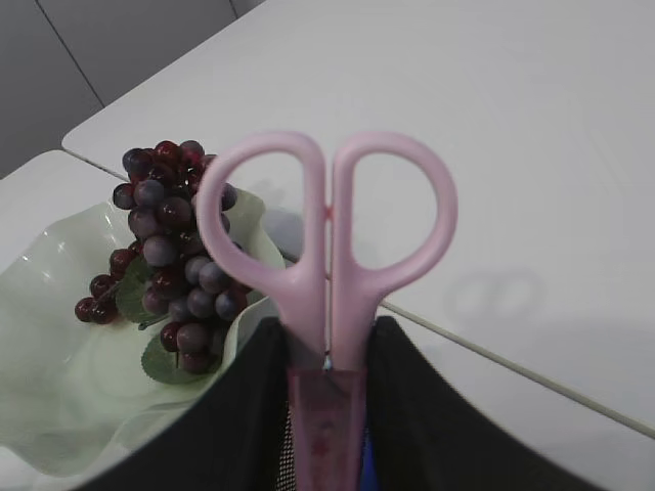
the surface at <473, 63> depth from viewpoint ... 51.2 centimeters
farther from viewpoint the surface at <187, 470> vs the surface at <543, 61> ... the surface at <543, 61>
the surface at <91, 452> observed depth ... 27.0 centimeters
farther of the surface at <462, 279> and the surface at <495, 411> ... the surface at <462, 279>
